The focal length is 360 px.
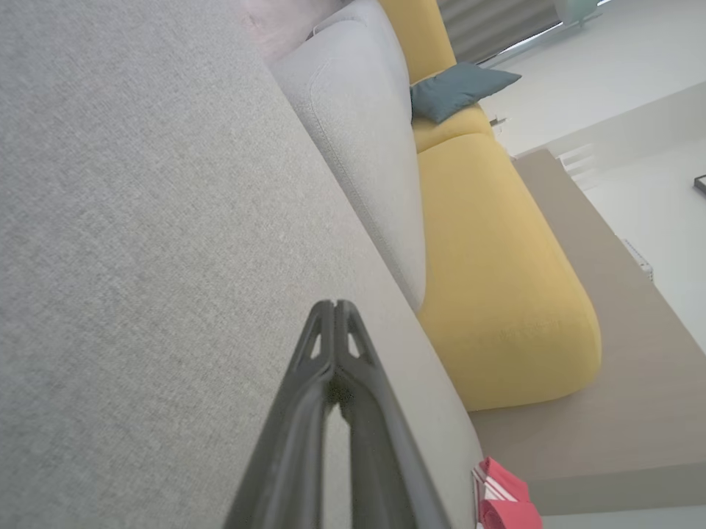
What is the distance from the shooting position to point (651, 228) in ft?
4.977

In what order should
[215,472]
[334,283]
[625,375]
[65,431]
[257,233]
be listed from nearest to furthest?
[65,431]
[215,472]
[257,233]
[334,283]
[625,375]

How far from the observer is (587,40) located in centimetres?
262.7

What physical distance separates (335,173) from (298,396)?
1.931 ft

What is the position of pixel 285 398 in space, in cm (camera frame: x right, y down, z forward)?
(-1.3, 2.7, 7.0)

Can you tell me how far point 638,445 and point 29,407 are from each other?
1045mm

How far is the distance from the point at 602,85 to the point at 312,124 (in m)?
2.159

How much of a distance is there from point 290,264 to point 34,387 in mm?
174

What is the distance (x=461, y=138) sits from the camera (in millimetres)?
1609

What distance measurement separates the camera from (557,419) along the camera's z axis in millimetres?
886

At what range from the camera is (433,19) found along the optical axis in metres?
2.436

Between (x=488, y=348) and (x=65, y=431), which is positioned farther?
(x=488, y=348)

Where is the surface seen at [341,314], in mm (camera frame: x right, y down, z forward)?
(-3, 14, 96)

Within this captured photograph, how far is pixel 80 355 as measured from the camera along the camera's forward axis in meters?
0.130

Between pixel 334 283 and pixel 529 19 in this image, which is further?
pixel 529 19

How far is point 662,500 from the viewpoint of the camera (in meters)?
0.787

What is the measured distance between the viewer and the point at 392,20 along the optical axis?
7.978 ft

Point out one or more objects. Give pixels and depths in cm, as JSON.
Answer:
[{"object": "teal pillow", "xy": [458, 89], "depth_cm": 181.0}, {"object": "garment", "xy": [504, 499], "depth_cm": 52.1}]
